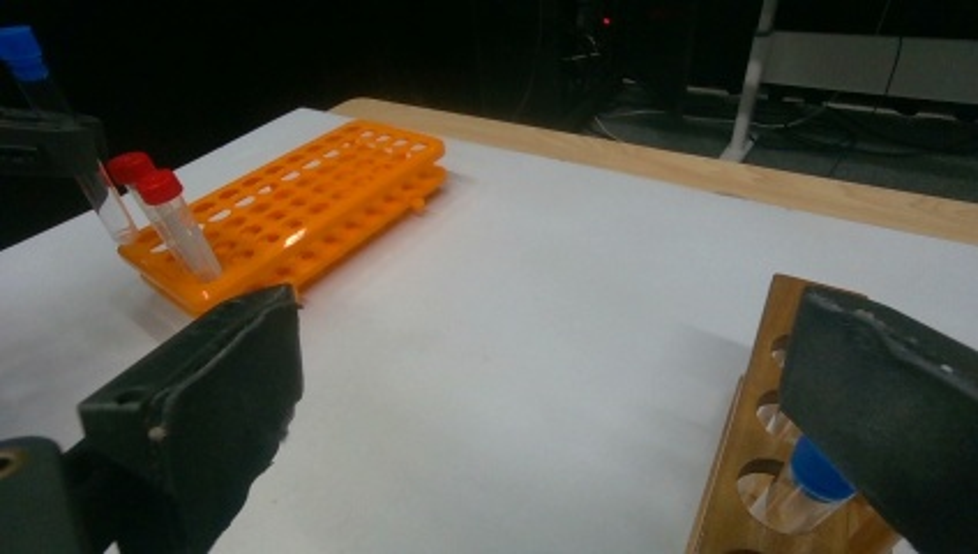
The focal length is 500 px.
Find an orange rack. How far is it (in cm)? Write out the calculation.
Position in the image: (296, 213)
Edge pixels: (159, 290), (440, 145)
Size in the image = √((440 - 159)² + (290 - 145)²) = 316 px
True size ≈ 23.9 cm
Distance from the camera = focal length × true size / size in the image = 500 × 23.9 / 316 = 37.8 cm
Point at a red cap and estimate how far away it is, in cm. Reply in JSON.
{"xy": [158, 185], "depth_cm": 27.0}
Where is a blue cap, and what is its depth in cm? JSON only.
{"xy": [819, 478], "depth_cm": 11.7}
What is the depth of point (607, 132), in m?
1.905
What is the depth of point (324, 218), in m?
0.365
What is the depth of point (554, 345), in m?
0.310
